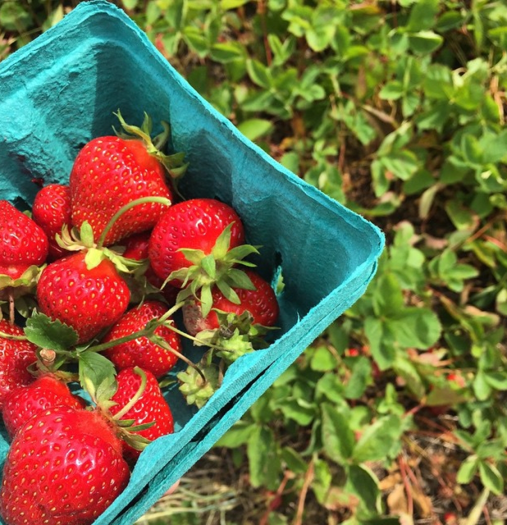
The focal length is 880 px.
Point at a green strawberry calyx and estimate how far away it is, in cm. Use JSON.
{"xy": [98, 247], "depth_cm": 30.2}
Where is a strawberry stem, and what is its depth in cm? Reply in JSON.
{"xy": [139, 333], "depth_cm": 29.1}
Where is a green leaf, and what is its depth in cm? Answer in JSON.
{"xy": [263, 459], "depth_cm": 41.2}
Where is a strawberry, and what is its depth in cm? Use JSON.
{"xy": [120, 181], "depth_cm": 30.2}
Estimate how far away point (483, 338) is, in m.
0.448
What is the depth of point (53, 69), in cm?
31.3
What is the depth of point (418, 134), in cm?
46.2
